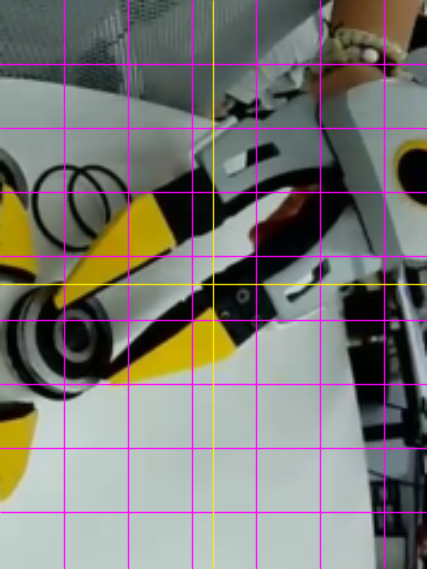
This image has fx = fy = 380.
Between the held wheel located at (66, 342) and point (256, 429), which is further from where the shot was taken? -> point (256, 429)
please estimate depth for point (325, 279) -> 6.0 inches
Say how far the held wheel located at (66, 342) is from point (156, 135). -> 6.4 inches
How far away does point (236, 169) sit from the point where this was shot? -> 5.6 inches
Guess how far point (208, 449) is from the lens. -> 8.0 inches
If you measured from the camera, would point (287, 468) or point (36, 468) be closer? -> point (36, 468)
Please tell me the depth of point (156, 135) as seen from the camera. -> 9.2 inches
